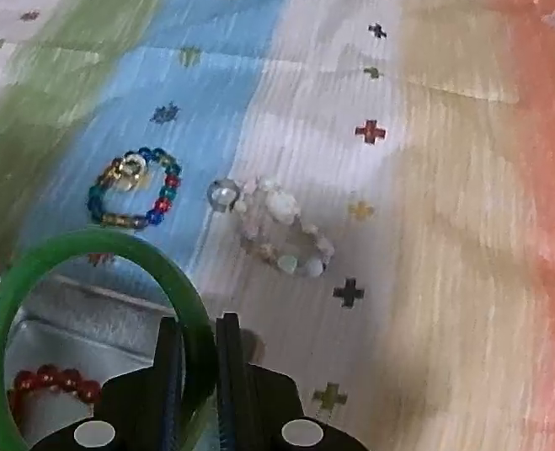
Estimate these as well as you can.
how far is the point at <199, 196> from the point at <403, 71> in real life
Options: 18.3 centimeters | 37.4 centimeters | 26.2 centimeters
18.3 centimeters
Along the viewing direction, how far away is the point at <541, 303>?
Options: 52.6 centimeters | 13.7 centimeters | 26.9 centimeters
26.9 centimeters
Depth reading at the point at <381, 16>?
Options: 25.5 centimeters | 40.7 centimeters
40.7 centimeters
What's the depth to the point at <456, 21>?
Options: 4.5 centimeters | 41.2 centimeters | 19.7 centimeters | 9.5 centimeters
41.2 centimeters
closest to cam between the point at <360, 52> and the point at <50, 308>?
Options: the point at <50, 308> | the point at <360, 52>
the point at <50, 308>
